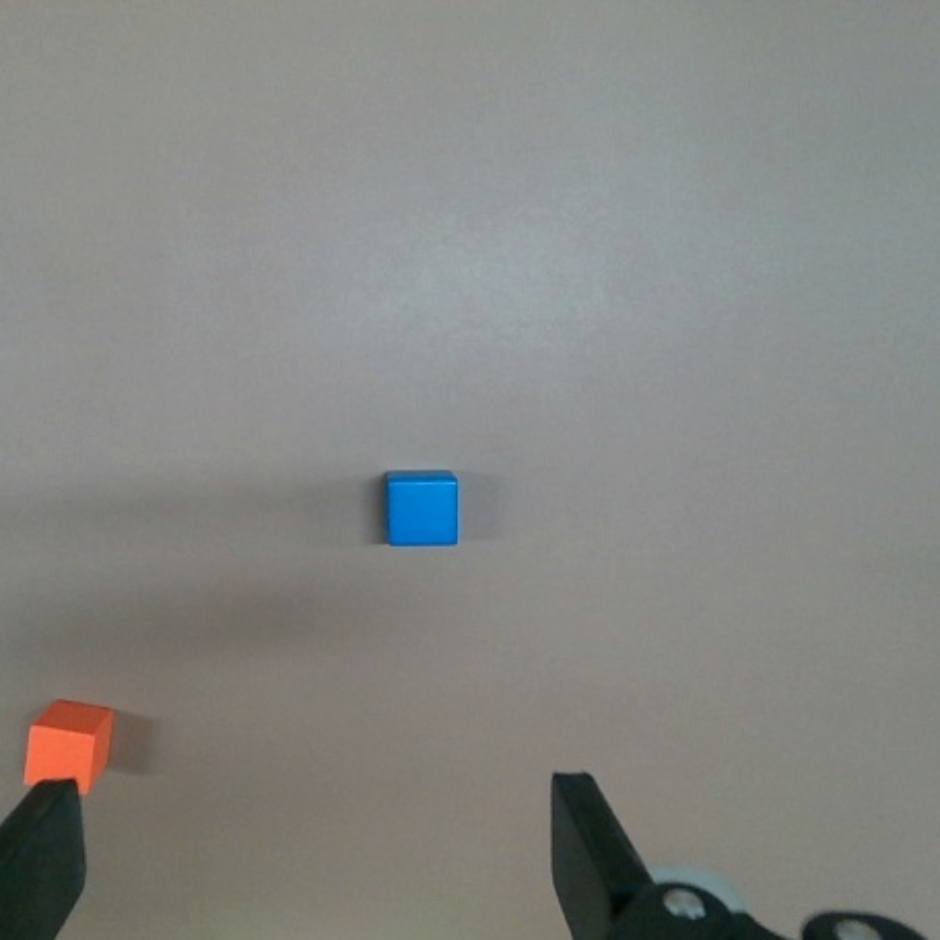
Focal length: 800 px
How far is the deep-blue block at pixel [421, 508] in front of your fingers, counting only the gripper's forward direction? [inches] Roughly is fine. -> 16
How far do I need to slide sideways to line up with the deep-blue block at pixel [421, 508]? [inches] Roughly is fine. Use signs: + is right. -> 2
